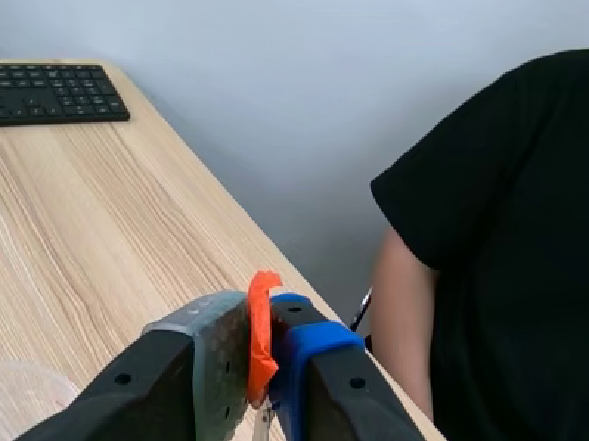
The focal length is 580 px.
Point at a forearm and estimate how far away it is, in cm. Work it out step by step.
Position in the image: (403, 282)
Endpoints: (370, 322), (431, 324)
Apparent size = sqrt((431 - 370)**2 + (324 - 322)**2) = 61 px
Real size ~ 7.7 cm
Distance = focal length * real size / apparent size = 580 * 7.7 / 61 = 73.2 cm
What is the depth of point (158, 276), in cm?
55.8
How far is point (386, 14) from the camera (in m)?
0.763
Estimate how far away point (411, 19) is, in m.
0.765
